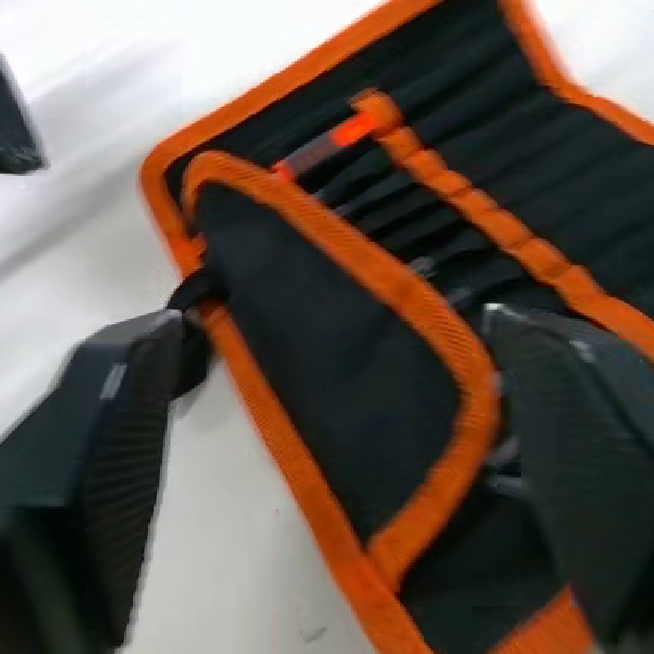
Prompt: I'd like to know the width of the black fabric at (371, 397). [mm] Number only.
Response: 41

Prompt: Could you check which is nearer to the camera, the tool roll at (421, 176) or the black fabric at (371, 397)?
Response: black fabric

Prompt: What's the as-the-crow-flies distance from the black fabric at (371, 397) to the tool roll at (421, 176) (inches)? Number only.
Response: 3.3

